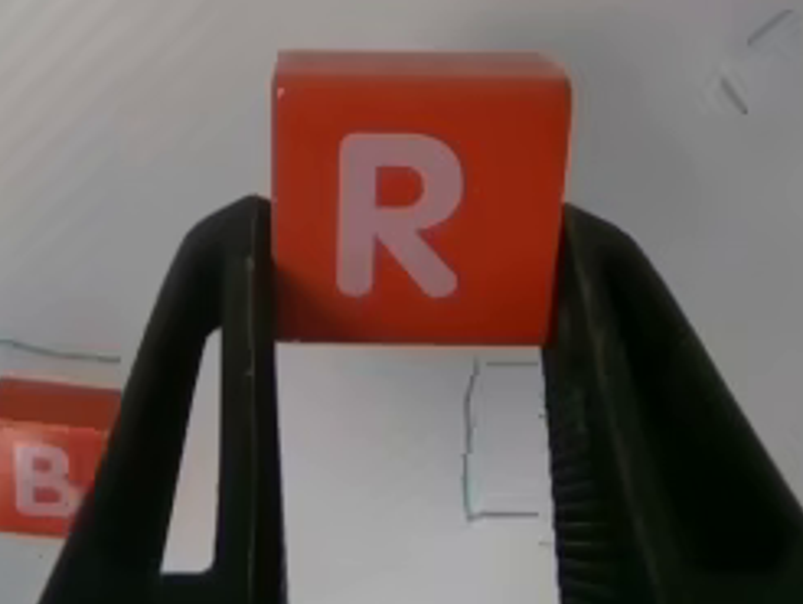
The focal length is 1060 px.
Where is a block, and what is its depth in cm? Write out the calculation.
Position in the image: (419, 135)
Endpoints: (276, 194), (560, 200)
Size in pixels = sqrt((560 - 276)**2 + (200 - 194)**2) = 284 px
True size ~ 2.8 cm
Depth = focal length * true size / size in pixels = 1060 * 2.8 / 284 = 10.5 cm
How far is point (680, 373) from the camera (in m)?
0.096
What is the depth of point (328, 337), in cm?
11.2
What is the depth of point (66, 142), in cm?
19.8
